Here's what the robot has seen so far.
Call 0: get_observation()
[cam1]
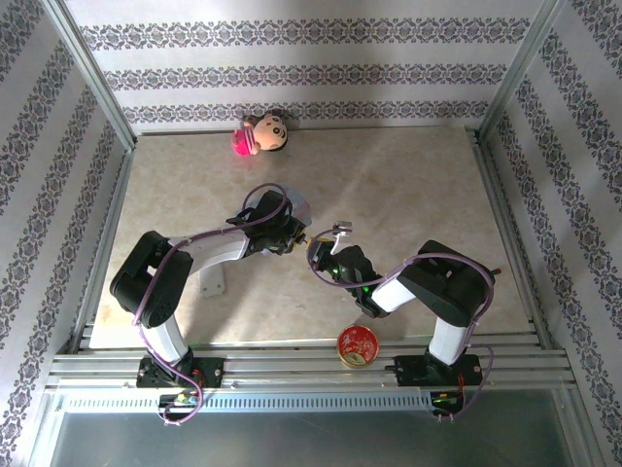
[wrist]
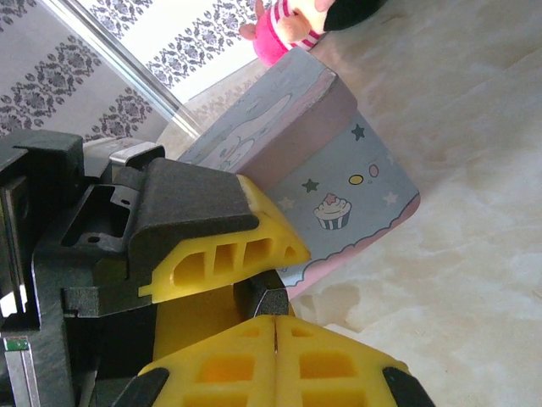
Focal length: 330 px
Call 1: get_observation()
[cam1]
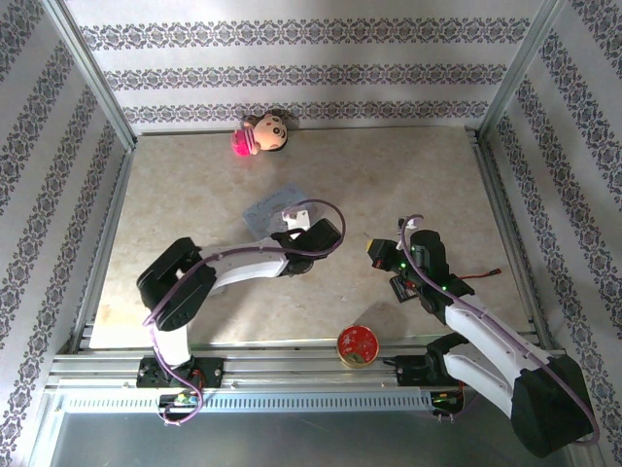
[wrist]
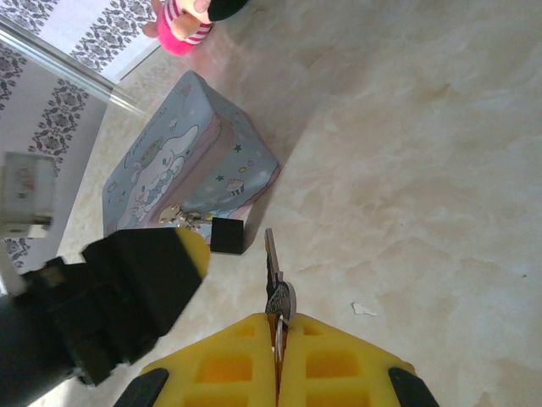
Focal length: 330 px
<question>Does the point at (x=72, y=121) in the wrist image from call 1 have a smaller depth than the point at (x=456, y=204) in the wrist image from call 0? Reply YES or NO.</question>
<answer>NO.</answer>
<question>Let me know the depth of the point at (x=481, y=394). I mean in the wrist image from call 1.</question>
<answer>0.155m.</answer>
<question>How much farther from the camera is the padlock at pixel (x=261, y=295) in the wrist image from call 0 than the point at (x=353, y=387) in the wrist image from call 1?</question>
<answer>0.055m.</answer>
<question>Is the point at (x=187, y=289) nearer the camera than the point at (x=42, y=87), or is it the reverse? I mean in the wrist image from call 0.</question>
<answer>The point at (x=187, y=289).</answer>
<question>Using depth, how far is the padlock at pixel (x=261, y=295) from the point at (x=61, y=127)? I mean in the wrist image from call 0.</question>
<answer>0.671m.</answer>
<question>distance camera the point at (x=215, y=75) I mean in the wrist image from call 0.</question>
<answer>0.665m.</answer>
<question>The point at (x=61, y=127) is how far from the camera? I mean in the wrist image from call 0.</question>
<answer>0.624m.</answer>
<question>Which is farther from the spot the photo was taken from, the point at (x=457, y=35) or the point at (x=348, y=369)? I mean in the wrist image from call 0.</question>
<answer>The point at (x=457, y=35).</answer>
